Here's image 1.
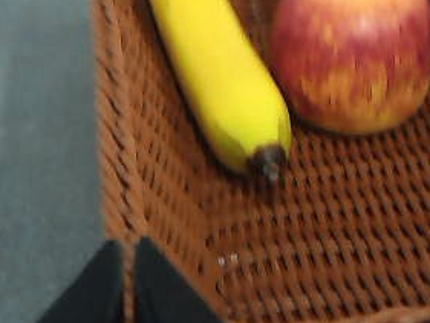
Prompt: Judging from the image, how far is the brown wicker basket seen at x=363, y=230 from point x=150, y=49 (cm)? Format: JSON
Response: {"value_cm": 13.2}

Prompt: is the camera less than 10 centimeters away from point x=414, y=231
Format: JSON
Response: {"value": false}

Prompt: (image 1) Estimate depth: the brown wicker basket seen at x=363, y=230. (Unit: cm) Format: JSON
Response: {"value_cm": 27.7}

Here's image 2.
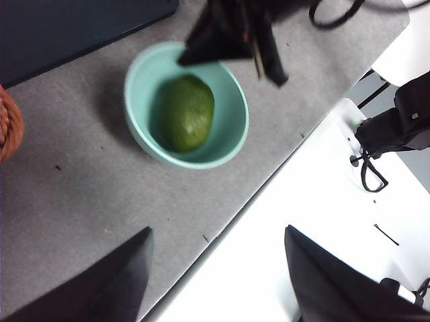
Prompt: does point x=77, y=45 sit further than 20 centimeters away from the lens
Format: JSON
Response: {"value": true}

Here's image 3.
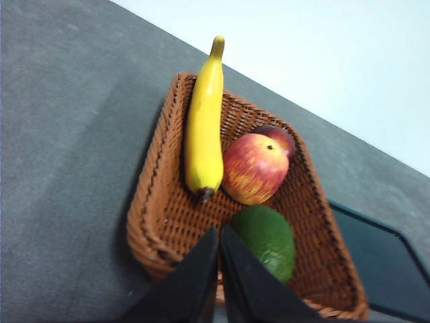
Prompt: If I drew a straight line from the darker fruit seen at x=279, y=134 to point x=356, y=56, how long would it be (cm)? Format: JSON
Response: {"value_cm": 45.0}

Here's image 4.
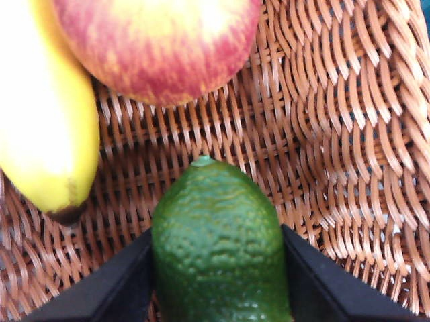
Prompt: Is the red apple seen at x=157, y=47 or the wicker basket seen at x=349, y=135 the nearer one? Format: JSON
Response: {"value": "red apple"}

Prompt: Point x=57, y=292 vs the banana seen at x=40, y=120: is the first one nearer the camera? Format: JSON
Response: {"value": false}

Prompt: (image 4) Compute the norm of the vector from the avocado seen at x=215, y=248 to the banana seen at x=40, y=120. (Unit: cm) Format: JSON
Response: {"value_cm": 7.6}

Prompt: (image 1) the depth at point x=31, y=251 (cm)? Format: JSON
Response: {"value_cm": 28.8}

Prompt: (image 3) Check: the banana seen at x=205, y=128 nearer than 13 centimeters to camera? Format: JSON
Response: {"value": false}

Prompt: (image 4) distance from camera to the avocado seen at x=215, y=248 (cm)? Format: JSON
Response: {"value_cm": 8.7}

